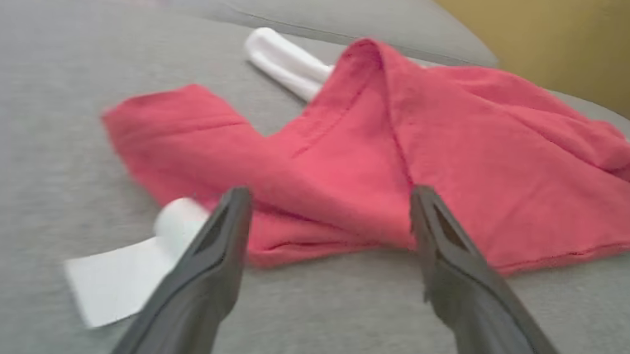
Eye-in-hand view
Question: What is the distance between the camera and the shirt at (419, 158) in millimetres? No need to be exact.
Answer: 196 millimeters

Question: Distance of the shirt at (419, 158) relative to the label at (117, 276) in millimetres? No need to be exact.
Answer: 138 millimeters

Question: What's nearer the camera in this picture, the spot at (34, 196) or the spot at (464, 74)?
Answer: the spot at (34, 196)

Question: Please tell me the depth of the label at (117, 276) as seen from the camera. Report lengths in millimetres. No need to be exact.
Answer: 142 millimeters

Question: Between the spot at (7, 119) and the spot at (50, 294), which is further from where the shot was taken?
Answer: the spot at (7, 119)

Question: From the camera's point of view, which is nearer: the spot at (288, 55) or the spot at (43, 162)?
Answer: the spot at (43, 162)

